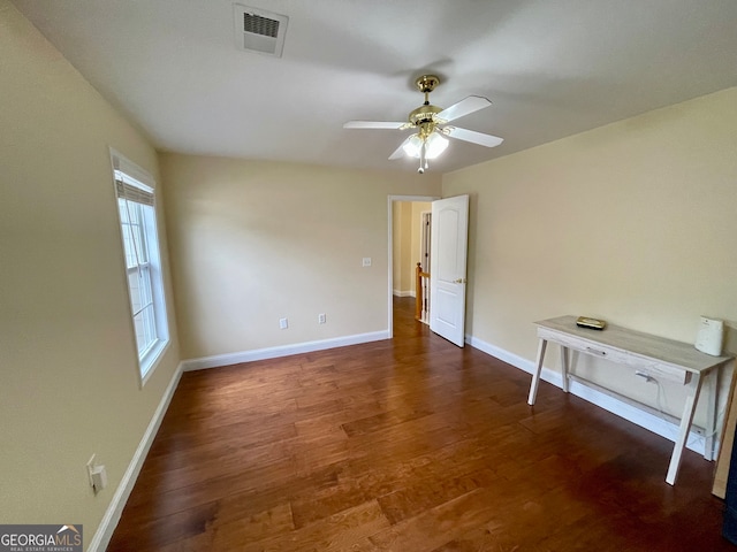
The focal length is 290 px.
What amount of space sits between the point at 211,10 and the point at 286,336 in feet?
10.4

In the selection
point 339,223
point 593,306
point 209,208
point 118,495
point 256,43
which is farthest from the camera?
point 339,223

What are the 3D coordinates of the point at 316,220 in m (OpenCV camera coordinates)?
(-0.66, -0.70, 3.62)

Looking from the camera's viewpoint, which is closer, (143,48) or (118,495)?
(143,48)

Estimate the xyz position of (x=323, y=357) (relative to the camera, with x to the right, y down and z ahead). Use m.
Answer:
(-0.58, 1.03, 3.65)

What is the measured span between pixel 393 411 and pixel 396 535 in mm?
1075

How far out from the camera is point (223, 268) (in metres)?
3.31

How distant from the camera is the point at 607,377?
98.4 inches

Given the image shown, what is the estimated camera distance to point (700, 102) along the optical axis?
187 centimetres

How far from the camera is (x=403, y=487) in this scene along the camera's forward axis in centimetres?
177

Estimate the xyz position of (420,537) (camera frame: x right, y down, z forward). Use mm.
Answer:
(267, 1334, 1466)

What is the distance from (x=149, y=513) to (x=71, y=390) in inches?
35.2

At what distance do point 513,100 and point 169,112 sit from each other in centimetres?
233

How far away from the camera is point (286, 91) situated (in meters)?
1.73

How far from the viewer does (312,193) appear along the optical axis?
3.56m

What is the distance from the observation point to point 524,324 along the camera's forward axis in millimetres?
3227

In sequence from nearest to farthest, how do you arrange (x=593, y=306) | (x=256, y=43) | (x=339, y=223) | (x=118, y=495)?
(x=256, y=43), (x=118, y=495), (x=593, y=306), (x=339, y=223)

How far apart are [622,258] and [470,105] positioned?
6.48 feet

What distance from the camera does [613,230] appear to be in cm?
238

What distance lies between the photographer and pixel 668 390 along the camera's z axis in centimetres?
214

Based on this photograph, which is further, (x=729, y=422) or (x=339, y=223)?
(x=339, y=223)

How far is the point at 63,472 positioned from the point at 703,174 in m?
3.83

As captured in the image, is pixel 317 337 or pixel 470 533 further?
pixel 317 337
